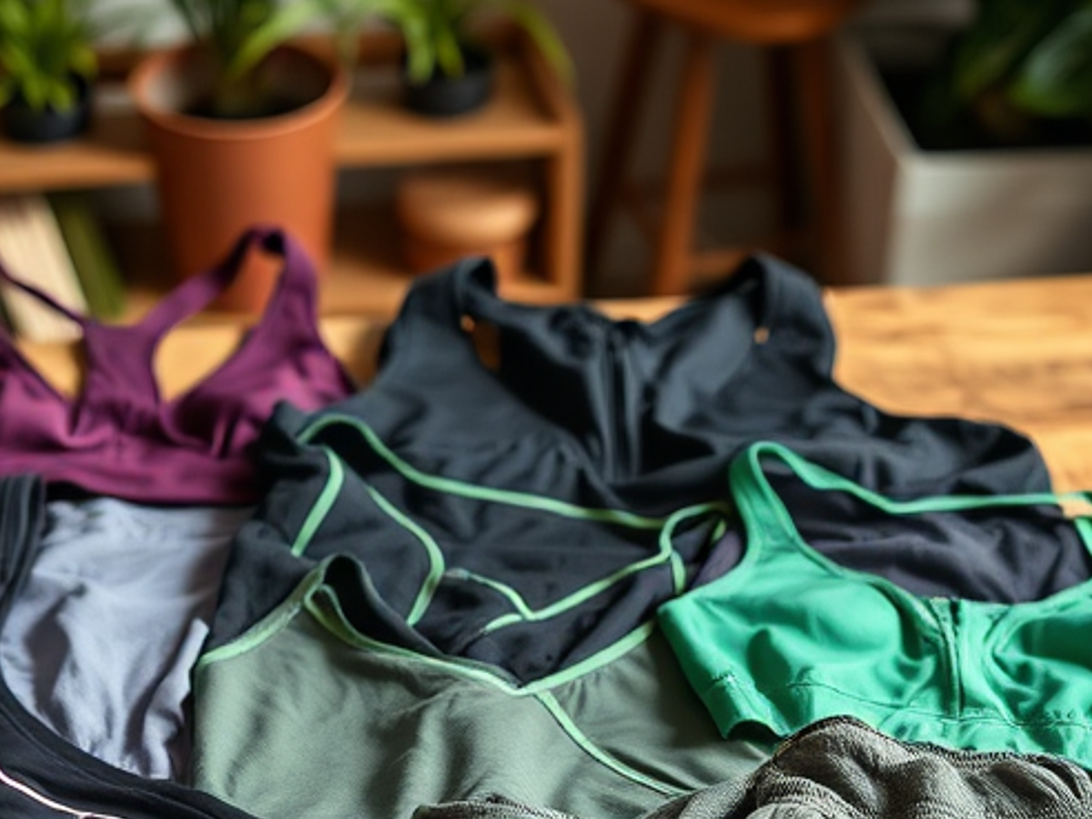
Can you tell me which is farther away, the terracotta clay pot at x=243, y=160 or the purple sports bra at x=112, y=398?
terracotta clay pot

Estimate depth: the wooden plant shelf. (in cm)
256

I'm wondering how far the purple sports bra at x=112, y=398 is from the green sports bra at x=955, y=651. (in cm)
61

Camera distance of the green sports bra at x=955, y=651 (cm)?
190

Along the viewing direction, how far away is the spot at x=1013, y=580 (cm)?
196

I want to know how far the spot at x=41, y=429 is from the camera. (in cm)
210

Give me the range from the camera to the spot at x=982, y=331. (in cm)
223

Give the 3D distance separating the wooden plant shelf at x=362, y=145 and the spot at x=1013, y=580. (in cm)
82

